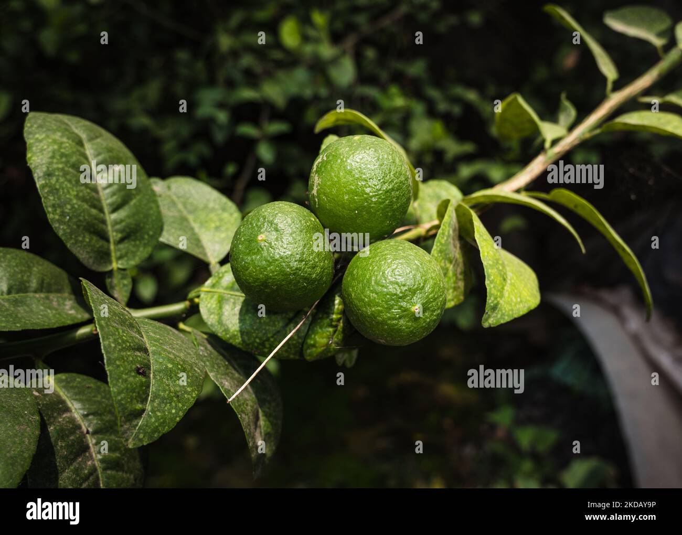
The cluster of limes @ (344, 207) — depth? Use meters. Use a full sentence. The distance from the camera to the cluster of limes @ (344, 207) is 0.292 m.
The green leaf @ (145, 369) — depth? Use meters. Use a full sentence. The distance from the camera to the green leaf @ (145, 369) is 0.272 m.
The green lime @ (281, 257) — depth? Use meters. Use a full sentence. The distance from the camera to the green lime @ (281, 257) is 0.276 m.
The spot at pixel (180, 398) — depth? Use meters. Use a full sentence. The distance from the camera to the spot at pixel (180, 398) is 0.275 m.
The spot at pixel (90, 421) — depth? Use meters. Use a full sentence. The distance from the camera to the spot at pixel (90, 421) is 0.323 m.
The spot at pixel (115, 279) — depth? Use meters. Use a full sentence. The distance from the camera to the spot at pixel (115, 279) is 0.363 m.
